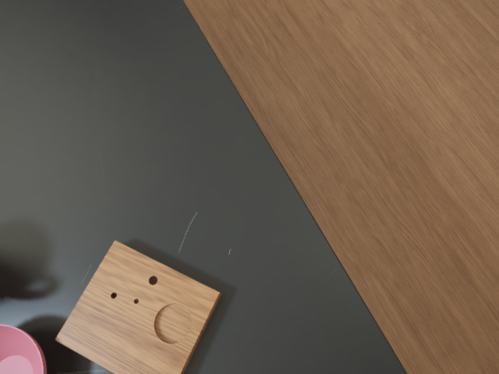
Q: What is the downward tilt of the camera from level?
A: 70 deg
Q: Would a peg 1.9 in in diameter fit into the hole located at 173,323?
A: Nope
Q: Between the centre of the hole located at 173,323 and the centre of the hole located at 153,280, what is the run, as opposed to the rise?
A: 1.7 in
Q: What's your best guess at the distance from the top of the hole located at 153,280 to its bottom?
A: 0.4 in
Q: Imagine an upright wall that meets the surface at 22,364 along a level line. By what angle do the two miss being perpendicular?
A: 0 deg
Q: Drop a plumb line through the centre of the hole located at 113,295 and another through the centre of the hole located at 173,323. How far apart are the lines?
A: 2.5 in
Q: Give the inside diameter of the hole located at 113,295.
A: 0.2 in
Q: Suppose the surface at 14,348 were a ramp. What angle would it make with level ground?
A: 39 deg
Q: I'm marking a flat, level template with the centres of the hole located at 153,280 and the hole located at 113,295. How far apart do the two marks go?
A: 1.5 in
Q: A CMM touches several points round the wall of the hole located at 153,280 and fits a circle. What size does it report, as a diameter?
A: 0.3 in
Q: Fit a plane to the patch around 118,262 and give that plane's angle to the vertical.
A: 90 deg
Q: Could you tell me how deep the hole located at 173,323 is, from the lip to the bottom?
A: 0.2 in
